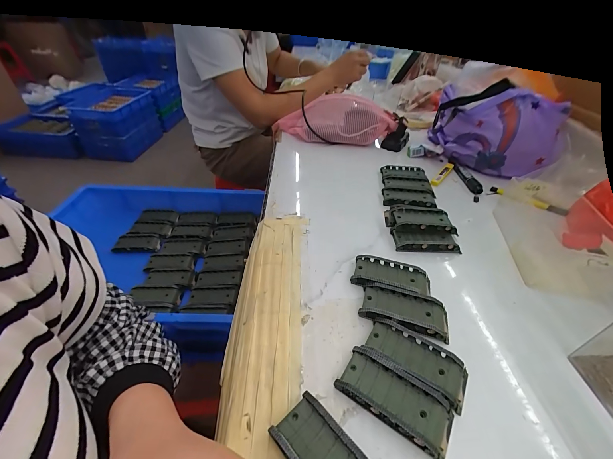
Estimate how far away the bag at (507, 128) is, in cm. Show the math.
Opposite edges: (439, 106), (560, 150)
Actual size ≈ 27.7 cm
Size in pixels = sqrt((560 - 439)^2 + (150 - 106)^2) = 129 px
Focal length ≈ 270 px
Depth = focal length * actual size / size in pixels = 270 * 27.7 / 129 = 58.0 cm
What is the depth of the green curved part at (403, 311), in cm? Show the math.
Opposite edges: (363, 298), (448, 325)
Actual size ≈ 10.2 cm
Size in pixels = sqrt((448 - 363)^2 + (325 - 298)^2) = 89 px
Depth = focal length * actual size / size in pixels = 270 * 10.2 / 89 = 30.9 cm
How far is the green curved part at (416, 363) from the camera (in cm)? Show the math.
Opposite edges: (374, 323), (465, 391)
Actual size ≈ 11.3 cm
Size in pixels = sqrt((465 - 374)^2 + (391 - 323)^2) = 114 px
Depth = focal length * actual size / size in pixels = 270 * 11.3 / 114 = 26.8 cm
